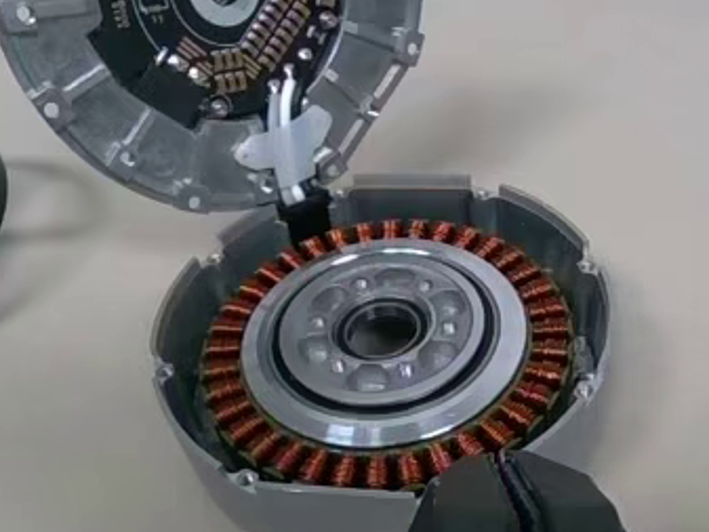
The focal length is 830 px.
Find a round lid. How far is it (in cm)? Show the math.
Pixel: (209, 36)
Opposite edges: (3, 48), (421, 48)
Size in pixels = 421 - 3 = 418 px
Physical size ~ 9.1 cm
Depth = focal length * physical size / size in pixels = 830 * 9.1 / 418 = 18.1 cm
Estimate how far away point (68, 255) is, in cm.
23.6
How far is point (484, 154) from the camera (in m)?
0.243
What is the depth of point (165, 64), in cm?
17.5
